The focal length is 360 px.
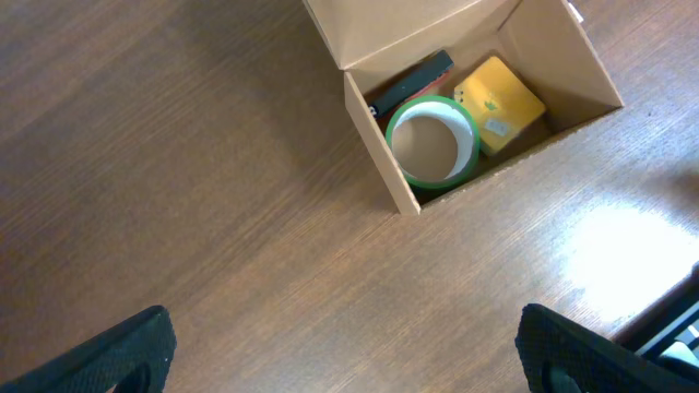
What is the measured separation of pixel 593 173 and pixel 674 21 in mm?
192

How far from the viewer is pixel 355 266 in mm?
384

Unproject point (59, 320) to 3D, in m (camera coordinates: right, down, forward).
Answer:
(-0.321, 0.136, 0.386)

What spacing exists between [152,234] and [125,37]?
0.226 meters

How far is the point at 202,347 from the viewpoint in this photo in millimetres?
383

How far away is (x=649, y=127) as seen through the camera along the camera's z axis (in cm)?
38.4

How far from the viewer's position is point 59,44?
400 mm

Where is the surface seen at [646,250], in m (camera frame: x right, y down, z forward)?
(0.319, 0.057, 0.379)

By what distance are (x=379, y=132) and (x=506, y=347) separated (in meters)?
0.274

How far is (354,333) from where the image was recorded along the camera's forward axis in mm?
381

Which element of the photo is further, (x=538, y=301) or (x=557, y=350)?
(x=538, y=301)

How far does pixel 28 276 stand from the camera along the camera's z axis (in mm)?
389

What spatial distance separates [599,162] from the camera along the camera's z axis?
0.384 meters

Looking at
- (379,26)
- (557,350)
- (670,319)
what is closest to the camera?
(557,350)

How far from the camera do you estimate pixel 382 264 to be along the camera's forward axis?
384 millimetres

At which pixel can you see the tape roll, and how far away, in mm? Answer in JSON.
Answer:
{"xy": [434, 142], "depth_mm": 389}

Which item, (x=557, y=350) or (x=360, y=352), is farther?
(x=360, y=352)

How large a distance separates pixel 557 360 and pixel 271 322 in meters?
0.346

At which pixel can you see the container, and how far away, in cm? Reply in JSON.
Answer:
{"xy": [563, 55], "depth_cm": 31.0}
